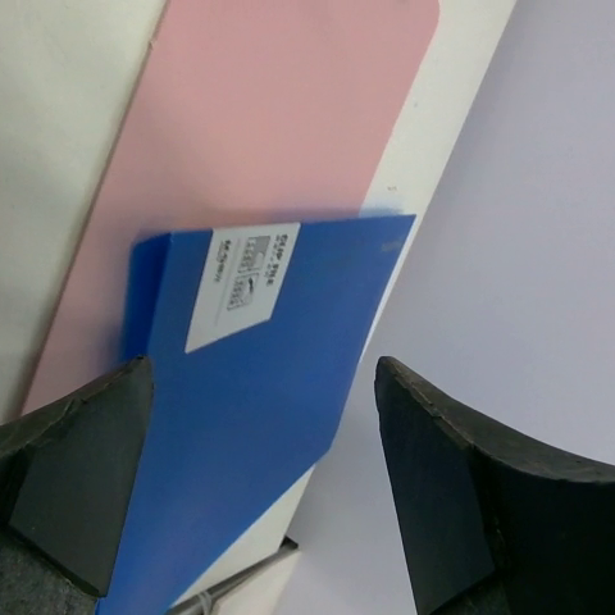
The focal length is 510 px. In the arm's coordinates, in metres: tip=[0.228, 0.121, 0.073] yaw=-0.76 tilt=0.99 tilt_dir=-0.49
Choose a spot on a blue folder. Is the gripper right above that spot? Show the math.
Blue folder: pixel (244, 410)
Spot straight below the gripper: (108, 290)
Offset right in the picture: about 0.061 m
Offset up in the picture: about -0.116 m
Picture right, in the arm's axes = (cos(yaw), sin(yaw)) = (cos(-0.76), sin(-0.76)) = (0.725, -0.689)
Picture up, in the arm's axes = (-sin(yaw), cos(yaw)) = (0.689, 0.725)
Move = offset right * picture right + offset up * picture up = 0.061 * (0.725, -0.689) + (-0.116) * (0.689, 0.725) = (-0.036, -0.126) m
New position = tip + move = (0.228, 0.121) + (-0.036, -0.126) = (0.192, -0.005) m
Length of the move = sqrt((-0.036)^2 + (-0.126)^2) = 0.131 m
Lined up (within 0.02 m)? 0.131 >= 0.02, so no
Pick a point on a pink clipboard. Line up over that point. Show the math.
Pink clipboard: pixel (269, 141)
Spot straight below the gripper: (108, 290)
Offset right in the picture: about 0.102 m
Offset up in the picture: about 0.024 m
Picture right, in the arm's axes = (cos(yaw), sin(yaw)) = (cos(-0.76), sin(-0.76)) = (0.725, -0.689)
Picture up, in the arm's axes = (-sin(yaw), cos(yaw)) = (0.689, 0.725)
Move = offset right * picture right + offset up * picture up = 0.102 * (0.725, -0.689) + 0.024 * (0.689, 0.725) = (0.090, -0.053) m
New position = tip + move = (0.228, 0.121) + (0.090, -0.053) = (0.318, 0.068) m
Length of the move = sqrt(0.090^2 + (-0.053)^2) = 0.104 m
Lined up before moving (within 0.02 m)? 0.104 >= 0.02, so no
